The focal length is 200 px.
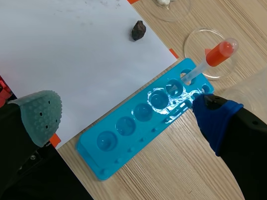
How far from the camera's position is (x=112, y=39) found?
11.47 inches

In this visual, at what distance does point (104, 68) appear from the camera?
0.915 ft

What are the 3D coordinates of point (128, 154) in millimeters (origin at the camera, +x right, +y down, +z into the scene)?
(-5, 60, 217)

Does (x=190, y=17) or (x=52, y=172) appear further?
(x=190, y=17)

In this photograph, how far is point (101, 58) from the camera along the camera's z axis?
28.1 centimetres

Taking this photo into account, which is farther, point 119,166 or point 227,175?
point 227,175

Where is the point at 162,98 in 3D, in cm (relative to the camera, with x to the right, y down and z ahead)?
(3.1, -0.2, 20.8)

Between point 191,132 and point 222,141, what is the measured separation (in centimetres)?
18.9

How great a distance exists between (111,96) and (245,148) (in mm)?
208

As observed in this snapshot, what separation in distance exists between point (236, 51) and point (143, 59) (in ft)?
0.565

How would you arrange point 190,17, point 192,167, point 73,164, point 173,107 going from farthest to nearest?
point 190,17, point 192,167, point 73,164, point 173,107

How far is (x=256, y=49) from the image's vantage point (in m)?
0.338

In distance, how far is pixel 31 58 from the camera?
0.264 metres

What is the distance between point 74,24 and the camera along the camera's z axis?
0.286 metres

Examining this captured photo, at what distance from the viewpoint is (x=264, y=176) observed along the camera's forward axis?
0.229ft

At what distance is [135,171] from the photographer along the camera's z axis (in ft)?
0.833

